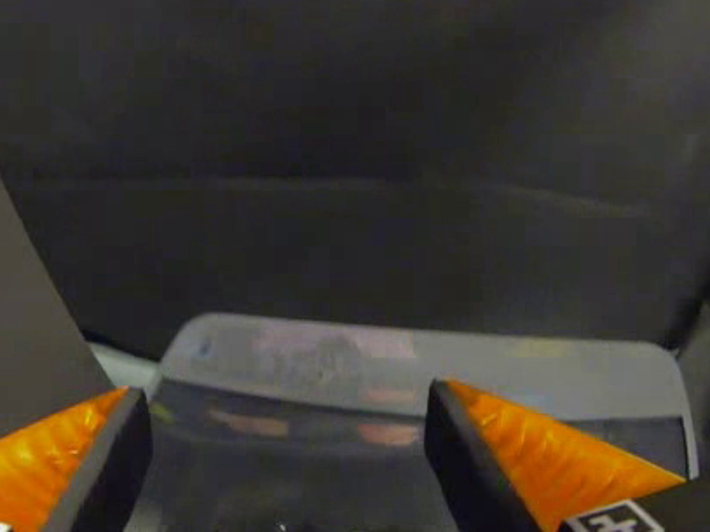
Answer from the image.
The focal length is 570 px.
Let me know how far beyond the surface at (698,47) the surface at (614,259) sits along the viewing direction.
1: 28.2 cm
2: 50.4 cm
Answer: 1
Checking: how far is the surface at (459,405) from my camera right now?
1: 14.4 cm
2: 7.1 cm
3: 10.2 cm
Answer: 1
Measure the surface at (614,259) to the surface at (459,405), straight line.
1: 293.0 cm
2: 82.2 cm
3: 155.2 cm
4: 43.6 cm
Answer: 2
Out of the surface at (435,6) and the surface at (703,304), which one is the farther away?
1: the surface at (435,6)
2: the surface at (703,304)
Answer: 2
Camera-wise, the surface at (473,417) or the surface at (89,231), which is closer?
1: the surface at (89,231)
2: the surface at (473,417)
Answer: 2
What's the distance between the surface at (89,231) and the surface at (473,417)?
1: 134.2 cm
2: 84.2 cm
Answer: 2
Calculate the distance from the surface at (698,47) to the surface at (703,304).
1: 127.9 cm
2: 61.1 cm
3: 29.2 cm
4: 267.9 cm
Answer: 2
